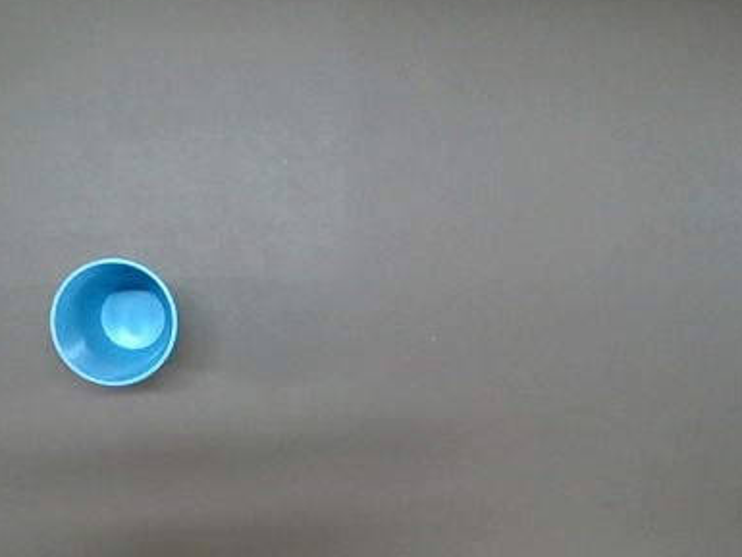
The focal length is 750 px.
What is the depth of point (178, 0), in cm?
53.4
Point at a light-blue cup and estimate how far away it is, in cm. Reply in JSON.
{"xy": [112, 309], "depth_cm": 55.2}
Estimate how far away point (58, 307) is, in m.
0.510
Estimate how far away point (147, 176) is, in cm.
55.1
